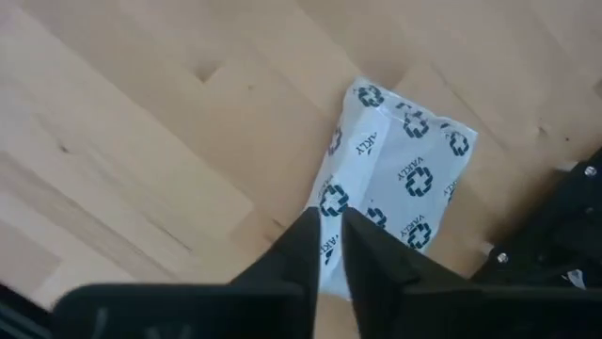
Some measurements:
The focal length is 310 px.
Q1. Estimate the distance from the camera to the white dark-dotted soft packet at 395,184. Tell me briefly.
A1. 0.223 meters or so.

Q2. Find the depth of pixel 218,220. Tell me briefly.
A2. About 0.258 meters from the camera.

Q3. I want the depth gap: how far behind pixel 156,82 is pixel 485,273? Tell me briefly.
A3. Around 0.045 meters, I think.

Q4. Please compute the straight-line distance between the white dark-dotted soft packet at 395,184 and pixel 475,114. Tell me briefly.
A4. About 0.111 meters.

Q5. Are the camera and pixel 207,72 less than 0.3 meters apart? Reply YES or NO.
A5. YES

Q6. Pixel 348,169 closer than 0.17 meters to the lens? Reply YES or NO.
A6. NO

Q7. In the actual world, pixel 485,273 is how far from pixel 207,72? Answer in a sentence.
A7. My estimate is 0.305 meters.

Q8. What's the depth to pixel 53,267? Tell me briefly.
A8. About 0.255 meters from the camera.

